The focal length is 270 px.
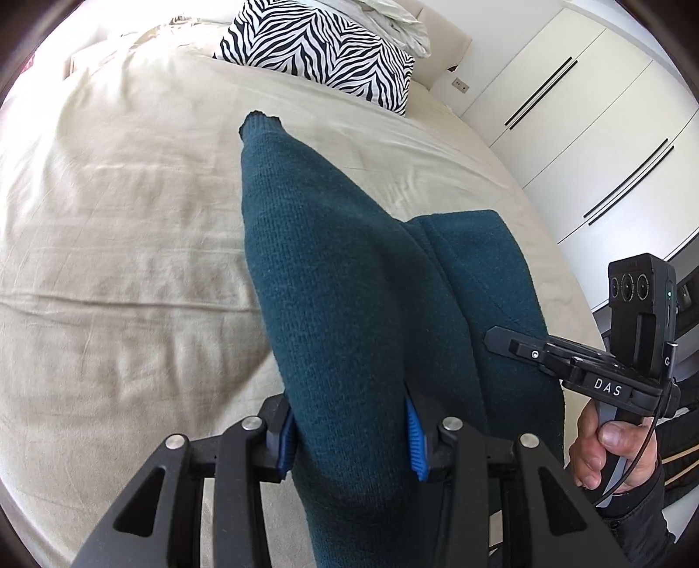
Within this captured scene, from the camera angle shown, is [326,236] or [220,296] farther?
[220,296]

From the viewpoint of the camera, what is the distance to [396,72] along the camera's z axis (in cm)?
62.2

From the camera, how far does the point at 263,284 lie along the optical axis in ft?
0.304

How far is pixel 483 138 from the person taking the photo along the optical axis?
1908 millimetres

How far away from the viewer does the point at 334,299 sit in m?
0.089

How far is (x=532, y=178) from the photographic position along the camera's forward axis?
1590 millimetres

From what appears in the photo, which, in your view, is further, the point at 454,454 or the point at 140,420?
the point at 140,420

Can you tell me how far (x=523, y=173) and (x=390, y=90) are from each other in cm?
167.7

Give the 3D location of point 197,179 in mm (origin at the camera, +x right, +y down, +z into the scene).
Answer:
(-156, -125, 224)

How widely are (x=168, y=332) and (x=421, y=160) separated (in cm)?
57.0

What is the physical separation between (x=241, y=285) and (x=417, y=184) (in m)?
0.372

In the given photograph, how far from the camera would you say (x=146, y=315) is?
0.149m

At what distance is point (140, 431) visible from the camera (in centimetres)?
11.3

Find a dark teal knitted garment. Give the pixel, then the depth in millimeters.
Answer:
[340, 280], 93 millimeters

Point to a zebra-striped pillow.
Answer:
[323,52]

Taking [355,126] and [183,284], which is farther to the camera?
[355,126]

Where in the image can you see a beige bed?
(109, 219)

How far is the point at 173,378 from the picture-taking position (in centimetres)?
14.1

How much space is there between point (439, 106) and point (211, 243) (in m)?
1.593

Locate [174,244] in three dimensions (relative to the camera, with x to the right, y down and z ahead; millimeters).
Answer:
(-144, -47, 183)
